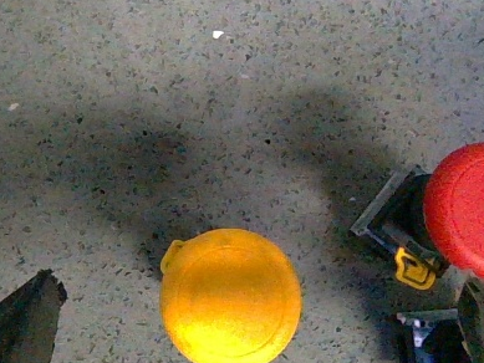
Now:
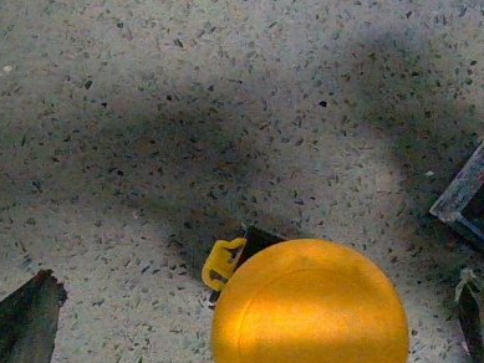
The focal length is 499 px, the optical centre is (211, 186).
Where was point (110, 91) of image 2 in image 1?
[97, 125]
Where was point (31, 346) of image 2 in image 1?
on the gripper
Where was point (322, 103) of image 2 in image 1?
[267, 141]
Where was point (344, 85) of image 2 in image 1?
[284, 127]
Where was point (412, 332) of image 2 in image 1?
[336, 328]
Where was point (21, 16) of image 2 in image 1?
[29, 65]
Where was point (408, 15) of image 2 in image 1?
[336, 74]
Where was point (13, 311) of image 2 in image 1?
on the gripper
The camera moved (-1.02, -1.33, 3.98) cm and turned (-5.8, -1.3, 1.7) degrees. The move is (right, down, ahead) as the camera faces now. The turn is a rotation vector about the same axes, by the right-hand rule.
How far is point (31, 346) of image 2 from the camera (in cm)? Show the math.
Same point in image 1: it moves with the camera, so can't triangulate
Estimated depth ~ 8.6 cm
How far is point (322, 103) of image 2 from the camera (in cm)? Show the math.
Same point in image 1: (267, 141)
Lens distortion: small
With the camera's turn undone = (267, 141) rotated by (5.8, 1.3, -1.7) degrees = (277, 87)
Parallax in x = 277 - 322 = -45 px
Pixels from centre = 277 - 211 = 66 px
Depth = (focal length * move right - pixels from centre * move ahead) / parallax = (499 * (-1.02) - 66 * 3.98) / (-45) = (-508.98 - 262.68) / (-45) = -771.66 / (-45) = 17.1 cm
